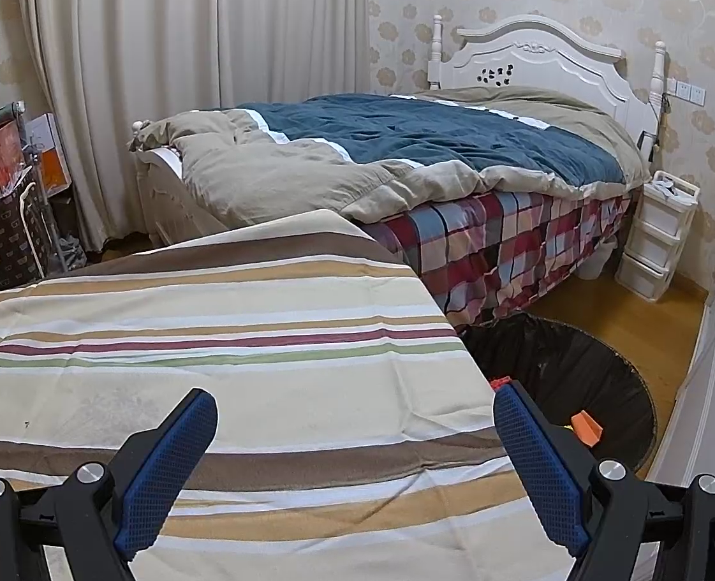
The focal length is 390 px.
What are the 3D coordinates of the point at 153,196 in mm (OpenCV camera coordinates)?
(-872, -403, 1477)

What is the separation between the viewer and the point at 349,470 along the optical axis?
0.777 feet

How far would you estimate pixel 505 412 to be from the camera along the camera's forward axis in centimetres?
10.2

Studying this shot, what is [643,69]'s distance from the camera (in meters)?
1.38

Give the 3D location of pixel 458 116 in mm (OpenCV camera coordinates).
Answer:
(431, -733, 1498)

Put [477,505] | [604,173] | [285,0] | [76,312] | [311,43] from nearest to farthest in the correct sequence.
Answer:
[477,505], [76,312], [604,173], [285,0], [311,43]

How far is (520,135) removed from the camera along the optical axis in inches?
46.63

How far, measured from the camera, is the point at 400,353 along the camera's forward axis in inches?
13.16

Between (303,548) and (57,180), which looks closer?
(303,548)

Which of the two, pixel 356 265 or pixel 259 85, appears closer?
pixel 356 265

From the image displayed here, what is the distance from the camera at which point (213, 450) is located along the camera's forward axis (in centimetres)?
24.4

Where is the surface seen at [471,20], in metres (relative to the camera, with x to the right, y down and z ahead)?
(0.766, -1.796, 2.071)

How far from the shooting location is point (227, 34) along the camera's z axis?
5.344ft

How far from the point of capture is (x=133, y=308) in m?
0.37

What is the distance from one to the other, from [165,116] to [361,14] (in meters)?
1.45

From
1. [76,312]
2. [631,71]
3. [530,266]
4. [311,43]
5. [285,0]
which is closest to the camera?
[76,312]

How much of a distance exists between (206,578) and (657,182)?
2.10 m

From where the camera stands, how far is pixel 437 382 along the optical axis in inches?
11.93

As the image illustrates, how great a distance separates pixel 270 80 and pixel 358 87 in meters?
0.67

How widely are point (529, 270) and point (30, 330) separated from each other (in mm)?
1067

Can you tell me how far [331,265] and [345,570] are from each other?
323 millimetres

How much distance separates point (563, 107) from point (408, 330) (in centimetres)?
186.2
